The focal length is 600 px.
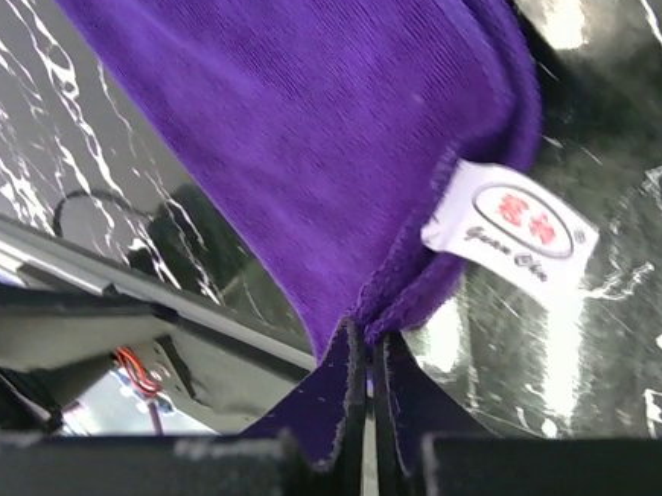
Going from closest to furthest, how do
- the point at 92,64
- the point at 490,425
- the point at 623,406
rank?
the point at 623,406 → the point at 490,425 → the point at 92,64

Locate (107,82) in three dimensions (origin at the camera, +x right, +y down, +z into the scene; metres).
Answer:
(-0.096, -0.071, 0.266)

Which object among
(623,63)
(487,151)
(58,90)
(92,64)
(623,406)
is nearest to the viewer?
(623,63)

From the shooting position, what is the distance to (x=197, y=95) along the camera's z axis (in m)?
0.22

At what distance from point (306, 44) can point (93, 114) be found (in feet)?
0.51

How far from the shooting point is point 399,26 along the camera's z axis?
15.2 centimetres

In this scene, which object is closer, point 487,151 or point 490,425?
point 487,151

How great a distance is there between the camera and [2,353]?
7.97 inches

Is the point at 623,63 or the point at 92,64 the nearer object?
the point at 623,63

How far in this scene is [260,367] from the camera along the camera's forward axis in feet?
1.14

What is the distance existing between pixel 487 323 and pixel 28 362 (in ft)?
0.52

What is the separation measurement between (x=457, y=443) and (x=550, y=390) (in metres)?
0.19

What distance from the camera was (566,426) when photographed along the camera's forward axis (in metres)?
0.21

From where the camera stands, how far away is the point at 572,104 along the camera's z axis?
13.9 cm

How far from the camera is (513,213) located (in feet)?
0.43

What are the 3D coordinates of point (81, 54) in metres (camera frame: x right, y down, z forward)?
(-0.107, -0.084, 0.265)

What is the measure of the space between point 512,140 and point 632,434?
118 millimetres

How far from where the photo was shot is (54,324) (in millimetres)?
186

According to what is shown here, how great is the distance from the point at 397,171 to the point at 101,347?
0.12 meters

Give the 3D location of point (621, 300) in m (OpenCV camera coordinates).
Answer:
(0.083, 0.015, 0.164)

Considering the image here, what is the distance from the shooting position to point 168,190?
292mm

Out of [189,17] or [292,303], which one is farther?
[292,303]

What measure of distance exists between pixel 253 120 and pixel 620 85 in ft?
0.40
